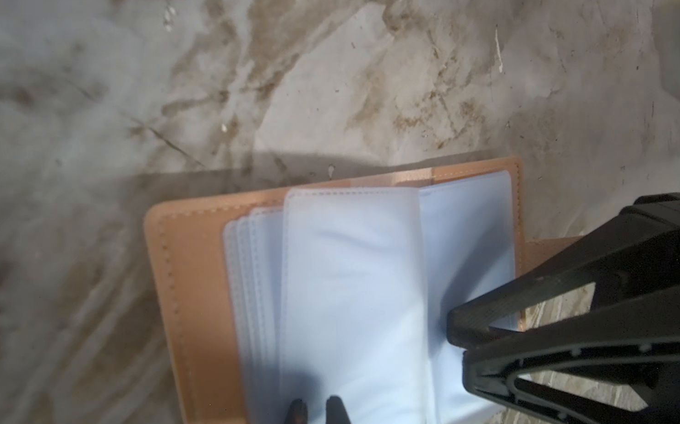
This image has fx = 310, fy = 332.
<question>Tell me the distance from the viewpoint to the surface at <218, 302>. Roughly is fine.</question>
<answer>3 inches.</answer>
<question>From where the camera stands, is the surface at <611, 254> or the surface at <649, 305> closer?</question>
<answer>Closer: the surface at <649, 305></answer>
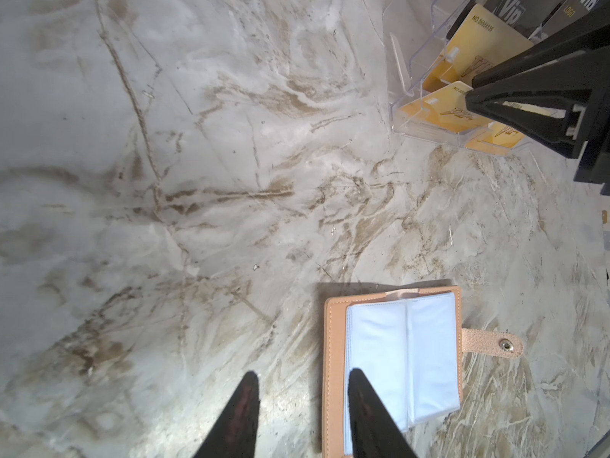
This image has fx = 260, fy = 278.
<question>Tell me the distance from the viewpoint to the surface at <549, 390>. Roughly is fine.</question>
<answer>14 inches.</answer>
<question>From where the camera stands, is the surface at <458, 321> or the surface at <495, 150> closer?</question>
<answer>Closer: the surface at <458, 321></answer>
